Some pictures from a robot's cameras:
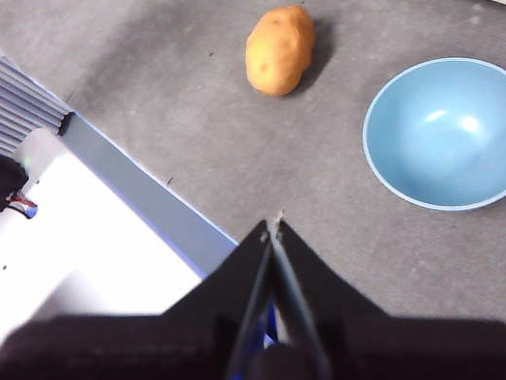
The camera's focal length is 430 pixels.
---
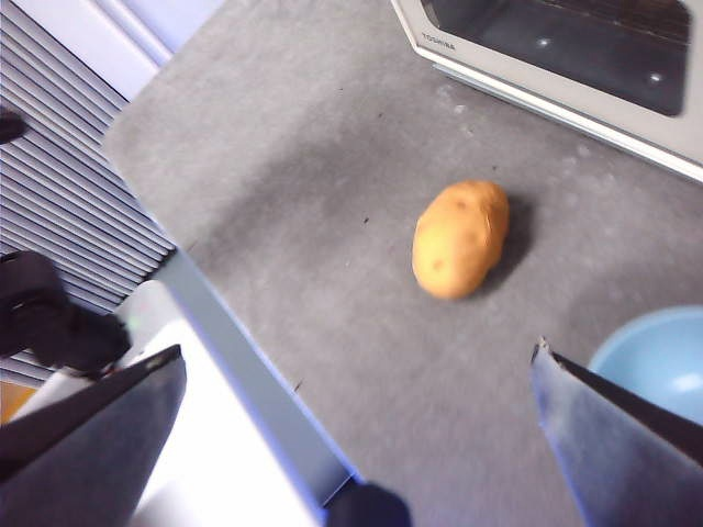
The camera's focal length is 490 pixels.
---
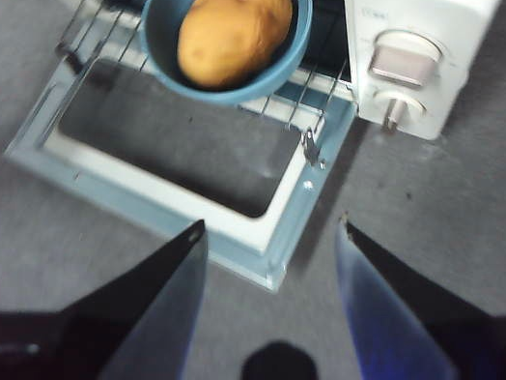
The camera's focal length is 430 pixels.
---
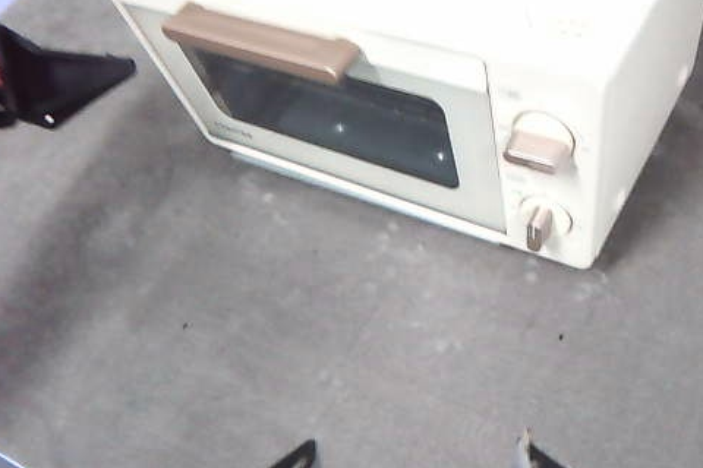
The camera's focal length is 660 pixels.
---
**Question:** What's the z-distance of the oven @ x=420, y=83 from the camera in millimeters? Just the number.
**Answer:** 384

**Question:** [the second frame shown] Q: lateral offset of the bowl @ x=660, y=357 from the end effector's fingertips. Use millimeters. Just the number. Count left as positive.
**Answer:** -176

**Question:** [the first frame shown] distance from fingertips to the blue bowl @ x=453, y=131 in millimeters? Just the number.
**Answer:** 286

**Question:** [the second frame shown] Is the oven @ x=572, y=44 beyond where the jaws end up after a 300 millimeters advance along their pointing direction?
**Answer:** no

